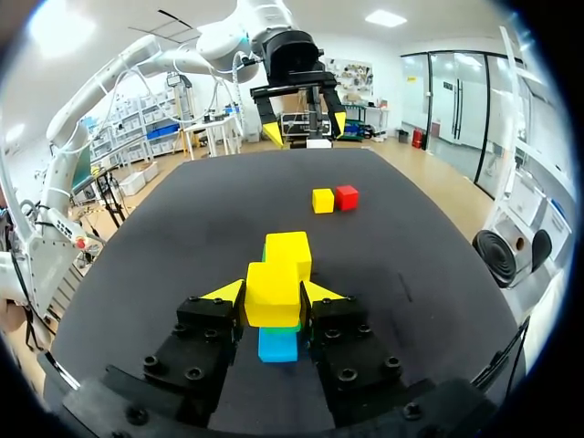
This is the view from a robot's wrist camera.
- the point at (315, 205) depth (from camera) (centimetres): 31.6
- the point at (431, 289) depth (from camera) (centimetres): 16.5
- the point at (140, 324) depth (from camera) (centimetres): 15.2
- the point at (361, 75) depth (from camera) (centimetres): 329.8
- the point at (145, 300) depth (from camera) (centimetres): 18.0
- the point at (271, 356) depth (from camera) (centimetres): 12.1
